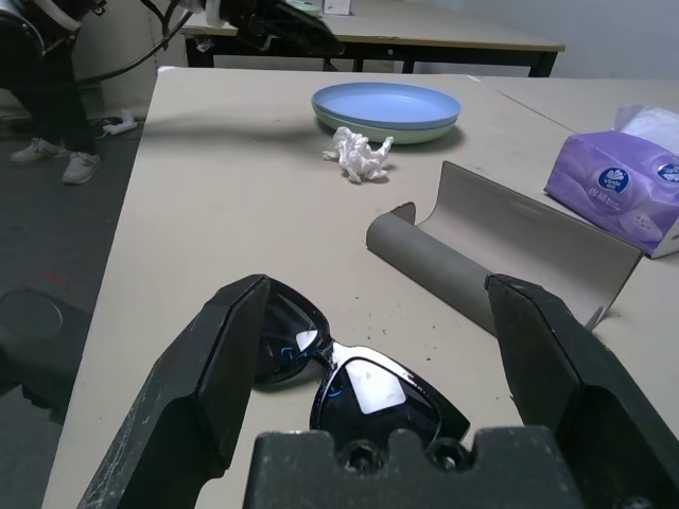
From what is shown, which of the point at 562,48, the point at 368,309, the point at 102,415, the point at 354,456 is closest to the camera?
the point at 354,456

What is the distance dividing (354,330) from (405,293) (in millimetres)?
51

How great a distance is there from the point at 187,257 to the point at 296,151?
0.208m

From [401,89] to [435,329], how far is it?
448mm

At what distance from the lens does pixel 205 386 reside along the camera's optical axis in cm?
8.0

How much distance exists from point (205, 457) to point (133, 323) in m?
0.161

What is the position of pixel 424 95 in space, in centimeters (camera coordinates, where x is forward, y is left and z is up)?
(58.3, -12.6, 22.1)

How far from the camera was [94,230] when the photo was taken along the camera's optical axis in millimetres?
1553

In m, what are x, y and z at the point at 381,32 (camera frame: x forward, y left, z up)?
(1.219, -0.137, 0.650)

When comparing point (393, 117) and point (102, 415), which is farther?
point (393, 117)

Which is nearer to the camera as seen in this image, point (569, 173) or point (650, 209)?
point (650, 209)

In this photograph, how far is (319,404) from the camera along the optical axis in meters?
0.187

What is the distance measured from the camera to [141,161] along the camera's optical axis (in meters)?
0.384

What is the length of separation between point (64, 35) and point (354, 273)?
0.346 m

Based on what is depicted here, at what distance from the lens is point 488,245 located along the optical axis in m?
0.317

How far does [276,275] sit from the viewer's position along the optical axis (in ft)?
0.896

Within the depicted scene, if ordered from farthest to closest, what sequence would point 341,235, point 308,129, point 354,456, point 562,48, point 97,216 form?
point 97,216 → point 562,48 → point 308,129 → point 341,235 → point 354,456

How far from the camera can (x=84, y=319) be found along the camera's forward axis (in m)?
0.410

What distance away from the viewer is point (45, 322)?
1.202ft

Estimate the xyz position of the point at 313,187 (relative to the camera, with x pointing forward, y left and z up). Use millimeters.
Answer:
(381, 19, 60)

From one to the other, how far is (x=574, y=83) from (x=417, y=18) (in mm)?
905

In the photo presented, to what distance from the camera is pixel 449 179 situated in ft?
1.087
